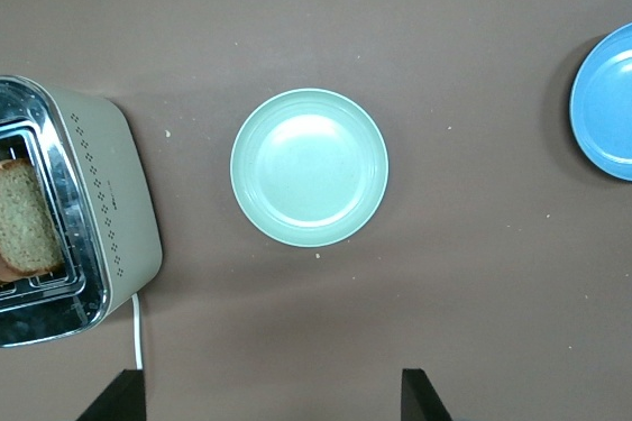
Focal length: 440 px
What are the components, in cm, of the vector that starts at the fingertips and ends at the toaster? Use camera axes x right, y down, z forward.
(-20.4, -13.5, 24.0)
